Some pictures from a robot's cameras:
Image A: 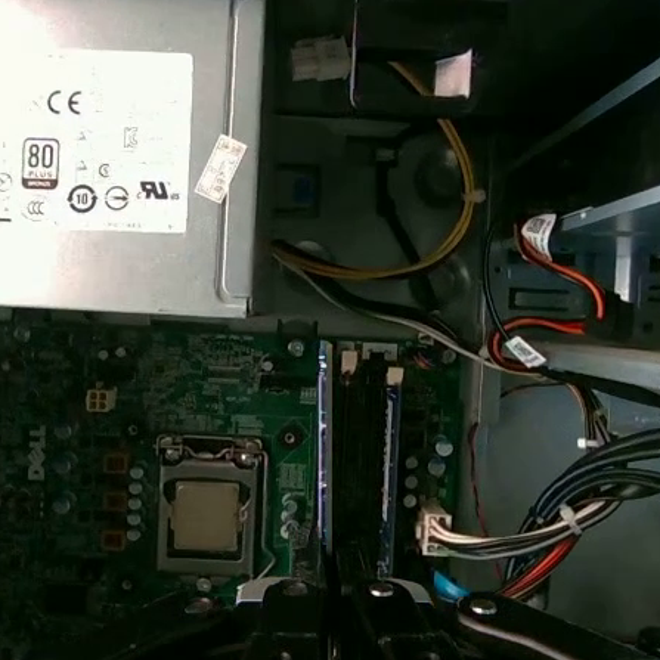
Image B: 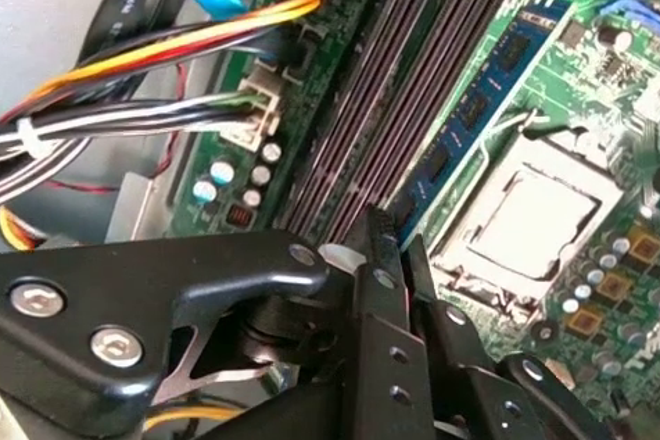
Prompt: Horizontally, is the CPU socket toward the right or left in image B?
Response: right

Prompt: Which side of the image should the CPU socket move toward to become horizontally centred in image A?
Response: right

